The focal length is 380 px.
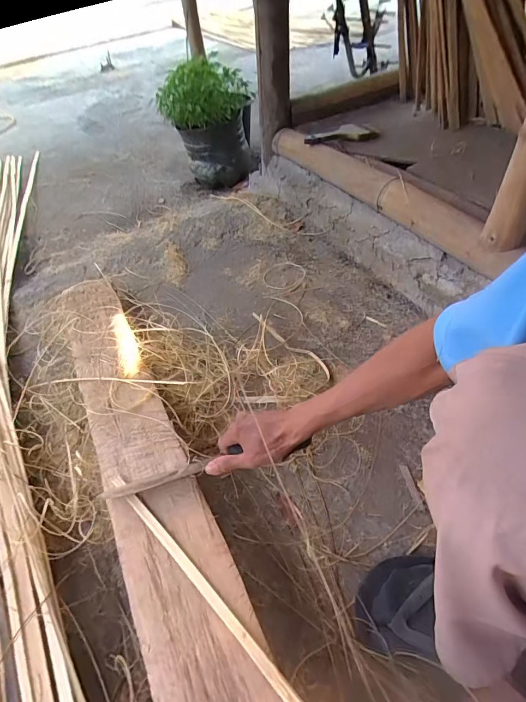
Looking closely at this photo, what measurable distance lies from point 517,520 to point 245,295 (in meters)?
0.844

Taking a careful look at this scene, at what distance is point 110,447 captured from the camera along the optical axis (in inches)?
23.80

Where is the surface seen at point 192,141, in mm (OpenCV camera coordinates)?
(-235, -695, 1256)

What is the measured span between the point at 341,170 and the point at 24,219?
1152 mm

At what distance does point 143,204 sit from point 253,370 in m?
0.942

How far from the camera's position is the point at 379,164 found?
980 mm

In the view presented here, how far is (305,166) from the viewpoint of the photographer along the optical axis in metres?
1.081

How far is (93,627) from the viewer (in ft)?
1.725

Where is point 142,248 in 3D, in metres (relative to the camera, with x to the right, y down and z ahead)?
(-0.353, -0.302, 1.111)

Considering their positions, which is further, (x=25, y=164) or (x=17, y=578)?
(x=25, y=164)

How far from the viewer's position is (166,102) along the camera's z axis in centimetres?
117.6

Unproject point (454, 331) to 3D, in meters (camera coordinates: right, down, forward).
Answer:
(0.174, -0.018, 0.344)

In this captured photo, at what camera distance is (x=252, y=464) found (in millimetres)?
513

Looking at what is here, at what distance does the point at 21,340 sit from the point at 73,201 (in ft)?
2.571

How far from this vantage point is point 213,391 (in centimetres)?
72.0

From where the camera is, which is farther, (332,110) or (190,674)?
(332,110)

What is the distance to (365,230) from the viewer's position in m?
0.952

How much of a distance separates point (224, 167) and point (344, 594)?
1306 mm

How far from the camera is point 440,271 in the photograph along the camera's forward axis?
2.633 ft

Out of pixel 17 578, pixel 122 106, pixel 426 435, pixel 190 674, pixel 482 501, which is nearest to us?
pixel 482 501

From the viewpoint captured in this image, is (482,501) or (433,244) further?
(433,244)

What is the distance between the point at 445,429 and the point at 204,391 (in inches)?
22.19

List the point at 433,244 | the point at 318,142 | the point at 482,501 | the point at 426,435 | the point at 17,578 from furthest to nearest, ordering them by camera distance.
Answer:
the point at 318,142 > the point at 433,244 > the point at 426,435 > the point at 17,578 > the point at 482,501
